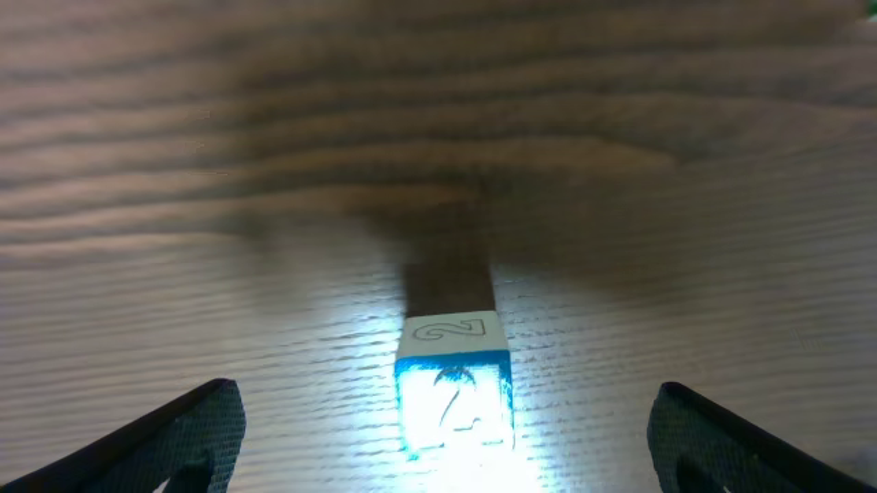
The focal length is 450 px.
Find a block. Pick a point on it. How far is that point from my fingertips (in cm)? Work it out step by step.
Where the fingertips would meet: pixel (437, 404), depth ≈ 9.5 cm
Block: pixel (452, 356), depth ≈ 11.1 cm
Forward = object depth - fingertip depth = 11.1 - 9.5 = 1.6 cm
Right of the fingertips ≈ 0.4 cm
Down from the fingertips ≈ -0.6 cm
Distance = sqrt(forward^2 + right^2 + down^2) = sqrt(1.6^2 + 0.4^2 + (-0.6)^2) = 1.8 cm
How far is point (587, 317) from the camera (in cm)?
14.2
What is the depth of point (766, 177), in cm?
13.5
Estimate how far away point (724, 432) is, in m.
0.07
